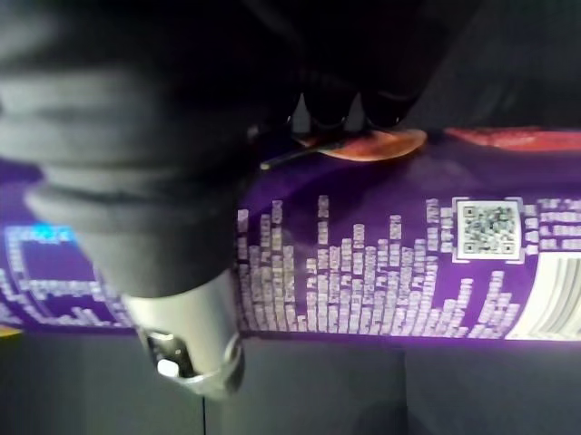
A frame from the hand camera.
Q1. Roughly how far is pixel (260, 300) from the can @ (381, 273) in the actual scene? No need to be exact.
A1. 36 millimeters

Q2. Tell me the distance between pixel (477, 227) and pixel (385, 250). No need to be exact.
A2. 25 millimeters

Q3. Please determine how far apart pixel (480, 295) and pixel (477, 193) are. No need to be exact.
A3. 28 millimeters

Q4. What's the range from the camera to the can @ (381, 273)? No need to be exact.
A4. 75 millimeters

